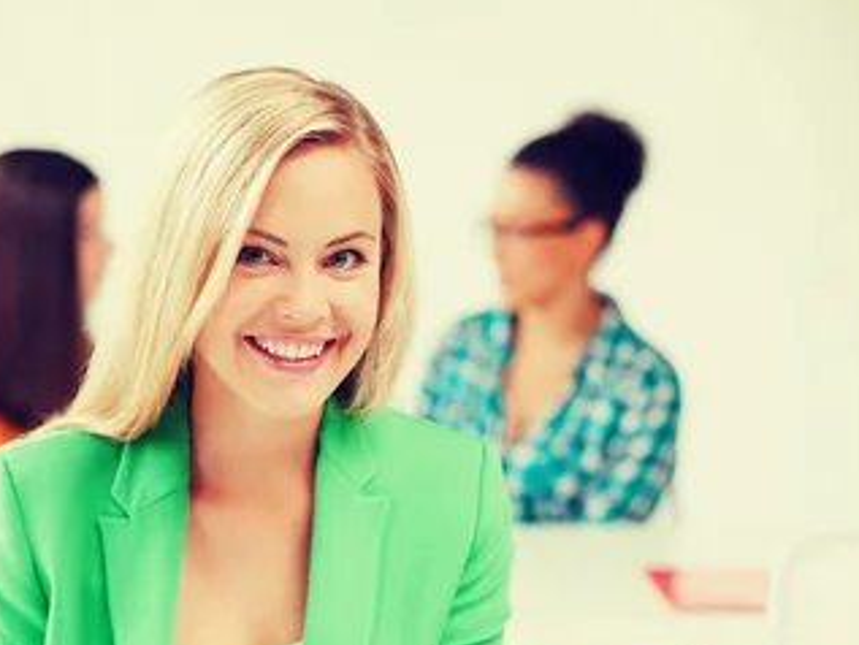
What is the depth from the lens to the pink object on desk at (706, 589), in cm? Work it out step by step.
Edges: (647, 579), (769, 583)
Physical span across the view ~ 16.6 cm
Apparent span = sqrt((769 - 647)**2 + (583 - 579)**2) = 122 px
Focal length ~ 1650 px
Depth = focal length * physical span / apparent span = 1650 * 16.6 / 122 = 224.5 cm
